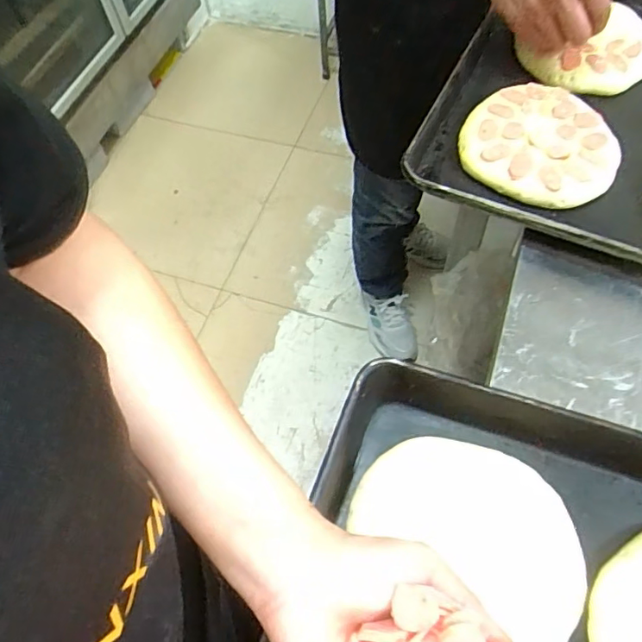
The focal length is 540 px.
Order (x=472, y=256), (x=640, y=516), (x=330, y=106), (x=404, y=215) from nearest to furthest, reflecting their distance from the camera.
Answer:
(x=640, y=516), (x=472, y=256), (x=404, y=215), (x=330, y=106)

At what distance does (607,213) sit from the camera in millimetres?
522

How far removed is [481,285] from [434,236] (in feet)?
2.321

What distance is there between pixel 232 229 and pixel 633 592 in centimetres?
148.7

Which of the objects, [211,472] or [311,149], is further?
[311,149]

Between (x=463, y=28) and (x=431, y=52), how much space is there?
2.93 inches

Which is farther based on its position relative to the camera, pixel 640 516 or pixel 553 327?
pixel 553 327

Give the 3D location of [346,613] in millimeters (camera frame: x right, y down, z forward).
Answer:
(11, 131, 243)

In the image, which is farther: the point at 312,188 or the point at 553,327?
the point at 312,188

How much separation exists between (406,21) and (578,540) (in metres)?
0.724

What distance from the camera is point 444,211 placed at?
1.438 meters

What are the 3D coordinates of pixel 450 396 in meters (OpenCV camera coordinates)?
(0.096, 0.056, 0.402)

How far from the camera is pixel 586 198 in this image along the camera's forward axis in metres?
0.505

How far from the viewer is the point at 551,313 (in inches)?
18.32

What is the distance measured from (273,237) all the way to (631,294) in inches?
50.26

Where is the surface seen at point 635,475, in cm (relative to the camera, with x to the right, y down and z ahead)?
(22.5, 11.1, 38.8)

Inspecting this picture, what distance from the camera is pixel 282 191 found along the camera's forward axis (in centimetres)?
172.7

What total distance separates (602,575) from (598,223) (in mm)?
316

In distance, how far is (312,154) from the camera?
1.820 m

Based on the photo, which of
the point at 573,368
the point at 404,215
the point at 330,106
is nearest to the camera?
the point at 573,368

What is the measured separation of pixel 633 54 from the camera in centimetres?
59.9

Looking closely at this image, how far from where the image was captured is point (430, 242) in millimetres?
1518

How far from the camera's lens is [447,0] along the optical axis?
721 mm
